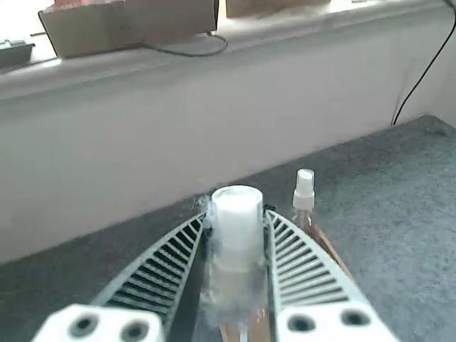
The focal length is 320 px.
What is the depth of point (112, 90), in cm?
41.5
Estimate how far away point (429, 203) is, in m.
0.49
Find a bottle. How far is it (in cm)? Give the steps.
Position in the image: (304, 194)
Endpoints: (293, 207), (314, 205)
Size in pixels = sqrt((314 - 293)^2 + (207 - 205)^2) = 21 px
Actual size ≈ 2.2 cm
Depth = focal length * actual size / size in pixels = 320 * 2.2 / 21 = 33.5 cm
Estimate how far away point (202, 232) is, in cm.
12.3
